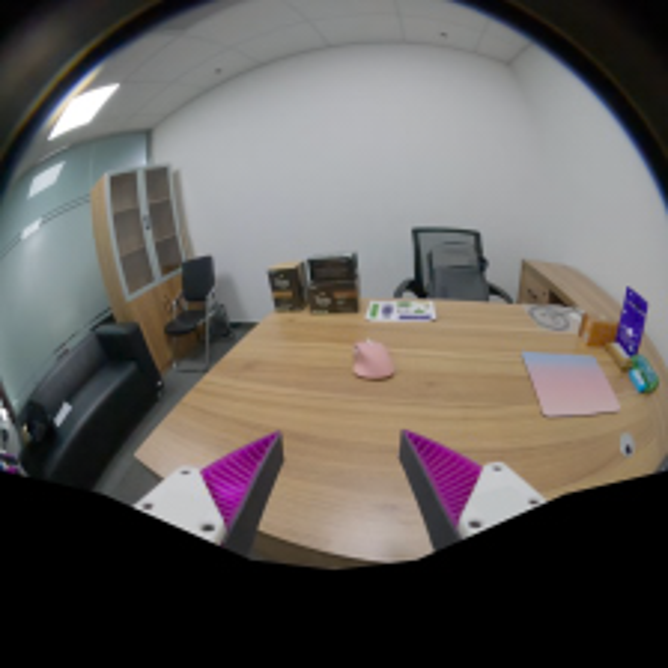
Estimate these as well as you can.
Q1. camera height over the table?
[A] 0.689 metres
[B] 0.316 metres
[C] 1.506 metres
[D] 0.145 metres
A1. B

